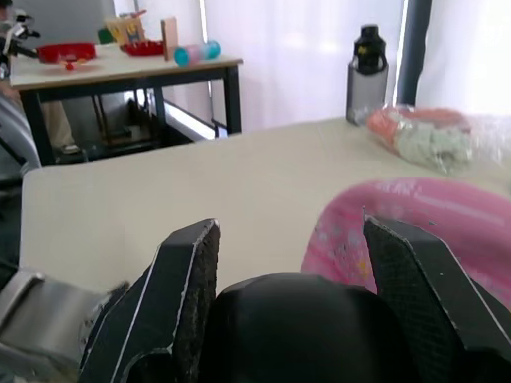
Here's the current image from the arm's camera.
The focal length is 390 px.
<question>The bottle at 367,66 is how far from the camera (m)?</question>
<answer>0.846 m</answer>
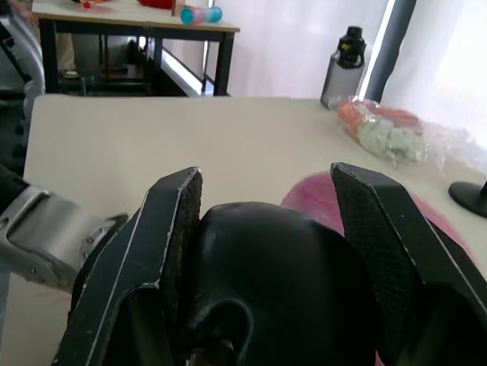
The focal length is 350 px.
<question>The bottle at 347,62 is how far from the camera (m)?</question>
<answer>0.881 m</answer>
